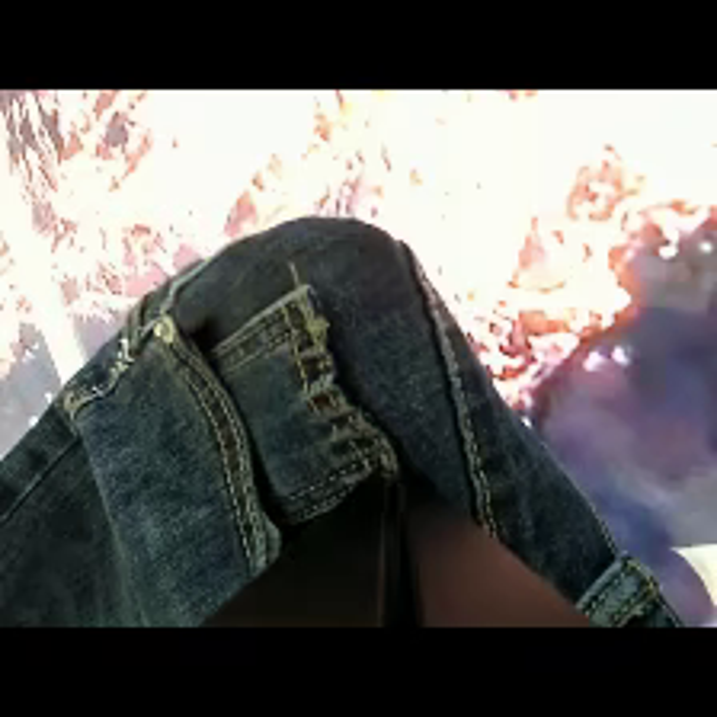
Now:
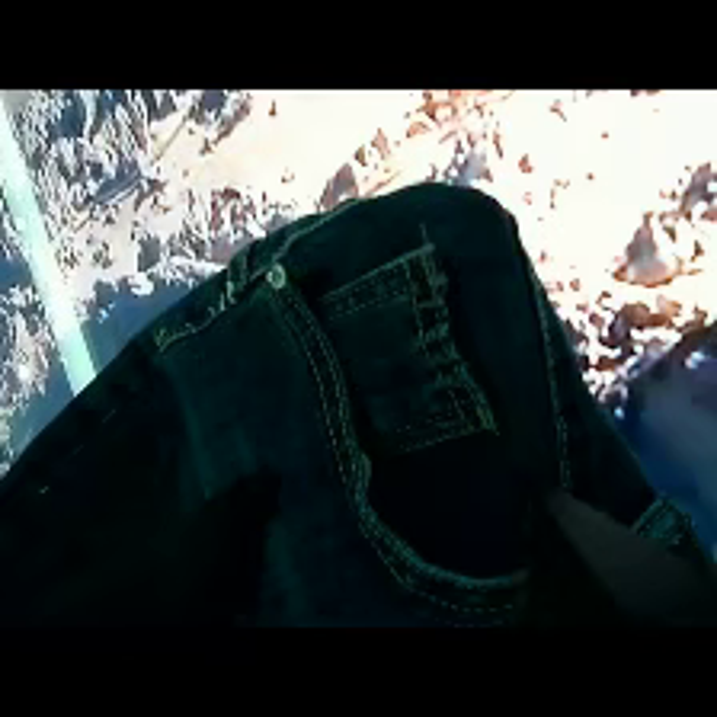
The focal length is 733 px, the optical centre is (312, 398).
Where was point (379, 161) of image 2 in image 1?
[276, 185]
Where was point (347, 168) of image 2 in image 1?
[246, 194]
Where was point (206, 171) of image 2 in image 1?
[115, 208]
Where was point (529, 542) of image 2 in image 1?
on the gripper
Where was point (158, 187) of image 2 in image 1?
[72, 228]
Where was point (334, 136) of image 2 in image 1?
[232, 161]
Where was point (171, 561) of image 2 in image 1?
on the gripper
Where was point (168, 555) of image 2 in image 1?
on the gripper
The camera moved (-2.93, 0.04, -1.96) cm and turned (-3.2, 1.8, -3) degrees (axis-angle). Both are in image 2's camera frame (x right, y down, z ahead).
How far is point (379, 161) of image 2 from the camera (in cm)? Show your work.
Same point in image 1: (276, 185)
Lens distortion: small
Corrected for the turn = (276, 185) rotated by (3.2, -1.8, 3) degrees = (265, 137)
Parallax in x = 265 - 379 = -114 px
Pixels from centre = 265 - 312 = -47 px
Depth = (focal length * move right - pixels from centre * move ahead) / parallax = (733 * (-2.93) - (-47) * (-1.96)) / (-114) = (-2147.69 - 92.12) / (-114) = -2239.81 / (-114) = 19.6 cm
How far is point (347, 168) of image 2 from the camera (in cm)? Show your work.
Same point in image 1: (246, 194)
Lens distortion: small
Corrected for the turn = (246, 194) rotated by (3.2, -1.8, 3) degrees = (233, 145)
Parallax in x = 233 - 347 = -114 px
Pixels from centre = 233 - 312 = -79 px
Depth = (focal length * move right - pixels from centre * move ahead) / parallax = (733 * (-2.93) - (-79) * (-1.96)) / (-114) = (-2147.69 - 154.84) / (-114) = -2302.53 / (-114) = 20.2 cm
